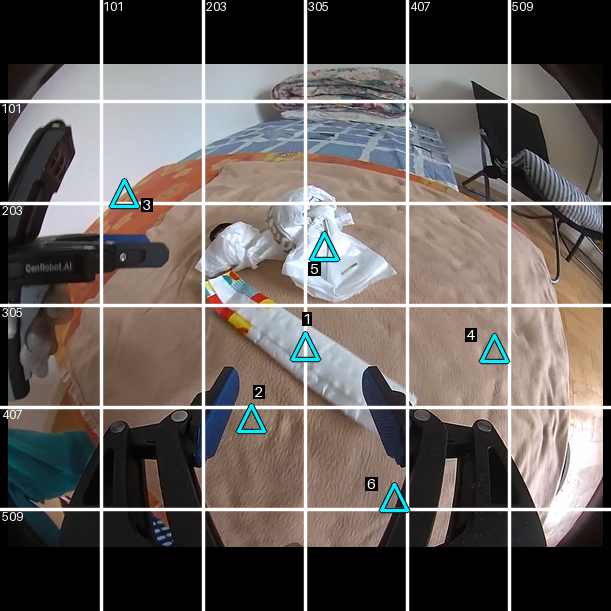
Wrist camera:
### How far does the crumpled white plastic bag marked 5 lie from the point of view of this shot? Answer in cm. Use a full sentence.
The camera sees the crumpled white plastic bag marked 5 at a depth of 19.1 centimeters.

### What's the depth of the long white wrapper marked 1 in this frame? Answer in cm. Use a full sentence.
In this image, the depth of the long white wrapper marked 1 is roughly 16.6 centimeters.

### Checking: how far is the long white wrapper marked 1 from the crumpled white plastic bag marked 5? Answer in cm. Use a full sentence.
The actual distance between the long white wrapper marked 1 and the crumpled white plastic bag marked 5 is close to 8.6 centimeters.

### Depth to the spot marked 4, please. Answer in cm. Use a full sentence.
Measured from the camera, the spot marked 4 is 15.9 centimeters away.

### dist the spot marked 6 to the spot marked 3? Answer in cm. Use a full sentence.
A straight line from the spot marked 6 to the spot marked 3 would be 98.7 centimeters long.

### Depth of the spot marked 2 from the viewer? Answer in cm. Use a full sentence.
From the lens, the spot marked 2 is about 14.9 centimeters away.

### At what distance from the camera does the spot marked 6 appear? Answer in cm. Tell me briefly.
The depth at the spot marked 6 is 10.8 centimeters.

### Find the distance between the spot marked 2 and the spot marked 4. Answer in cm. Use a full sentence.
The straight-line distance between the spot marked 2 and the spot marked 4 is 22.5 centimeters.

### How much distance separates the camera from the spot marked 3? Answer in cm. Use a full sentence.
The distance from the camera to the spot marked 3 is 55.2 centimeters.

